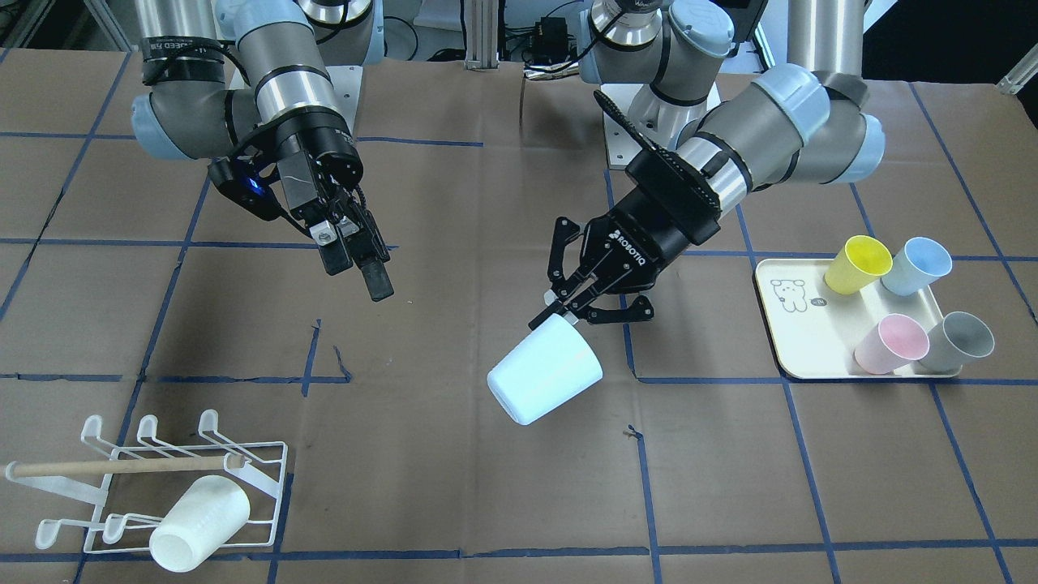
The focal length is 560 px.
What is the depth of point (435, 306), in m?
0.911
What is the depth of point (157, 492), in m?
0.751
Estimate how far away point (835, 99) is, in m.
0.595
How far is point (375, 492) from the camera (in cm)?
76.6
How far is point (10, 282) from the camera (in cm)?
89.9
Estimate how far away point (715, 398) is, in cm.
86.0
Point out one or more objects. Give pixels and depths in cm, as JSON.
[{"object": "aluminium frame post", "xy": [481, 16], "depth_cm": 109.2}]
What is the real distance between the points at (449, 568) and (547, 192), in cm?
64.1
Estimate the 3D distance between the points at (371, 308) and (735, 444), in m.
0.593
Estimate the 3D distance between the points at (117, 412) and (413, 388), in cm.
41.5
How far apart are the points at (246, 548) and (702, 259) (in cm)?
81.5
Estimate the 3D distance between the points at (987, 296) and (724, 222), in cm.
45.9
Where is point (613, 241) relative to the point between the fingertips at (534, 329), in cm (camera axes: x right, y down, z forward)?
7.3, -8.1, -0.7
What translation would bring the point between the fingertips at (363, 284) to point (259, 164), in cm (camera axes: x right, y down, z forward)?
-11.2, -11.7, 4.0
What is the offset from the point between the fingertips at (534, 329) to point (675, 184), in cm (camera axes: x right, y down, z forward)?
10.9, -11.8, -8.4
